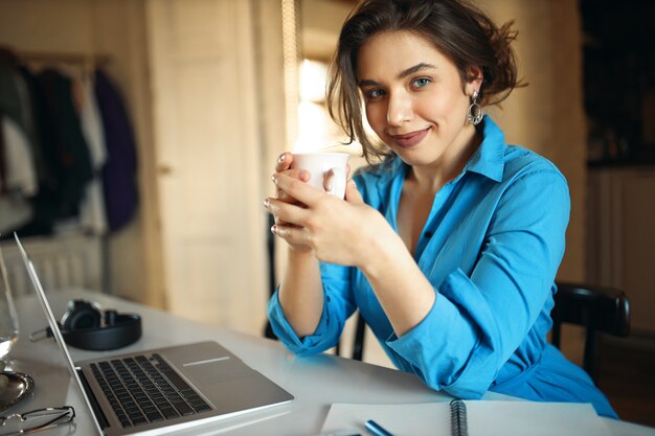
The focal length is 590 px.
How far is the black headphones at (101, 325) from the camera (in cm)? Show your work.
Edges: (61, 319), (139, 339)
Physical size ~ 15.2 cm
Size in pixels = sqrt((139 - 61)**2 + (339 - 319)**2) = 81 px
Distance from the camera = focal length * physical size / size in pixels = 590 * 15.2 / 81 = 110.7 cm
